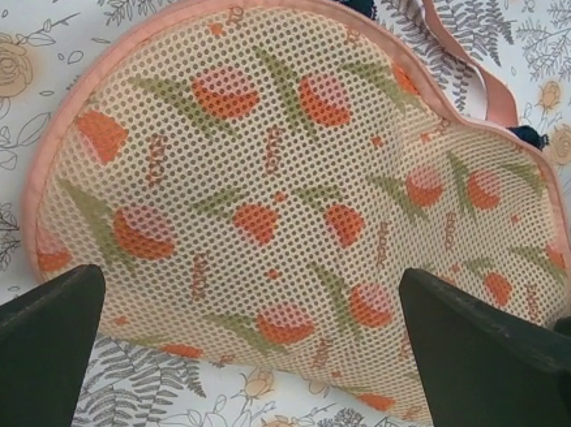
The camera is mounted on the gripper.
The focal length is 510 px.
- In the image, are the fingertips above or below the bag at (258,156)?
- below
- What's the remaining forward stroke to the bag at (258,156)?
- 8.4 cm
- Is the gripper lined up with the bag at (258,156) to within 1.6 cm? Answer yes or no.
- no
